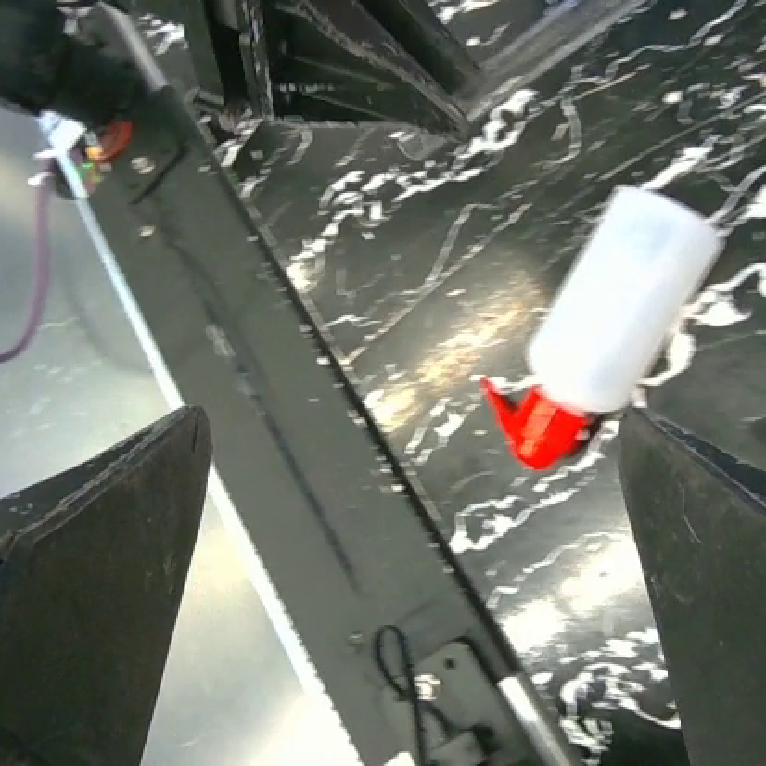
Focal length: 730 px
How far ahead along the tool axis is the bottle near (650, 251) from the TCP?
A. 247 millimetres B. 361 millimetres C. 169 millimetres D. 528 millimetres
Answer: C
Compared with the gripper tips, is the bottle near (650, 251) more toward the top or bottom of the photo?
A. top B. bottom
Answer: A
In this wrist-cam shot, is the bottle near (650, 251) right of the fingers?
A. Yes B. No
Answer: A
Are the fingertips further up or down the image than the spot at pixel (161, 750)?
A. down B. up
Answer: B
